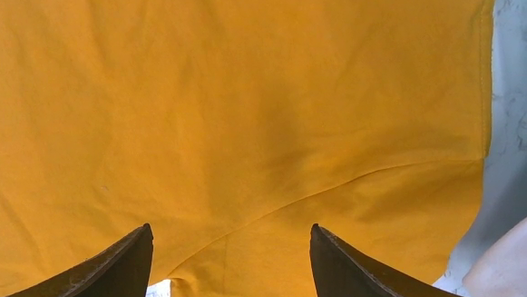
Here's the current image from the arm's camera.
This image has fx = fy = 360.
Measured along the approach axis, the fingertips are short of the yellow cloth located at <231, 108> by 0.085 m.
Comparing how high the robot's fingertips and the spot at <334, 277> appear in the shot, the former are higher.
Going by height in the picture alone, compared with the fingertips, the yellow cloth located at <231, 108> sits higher.
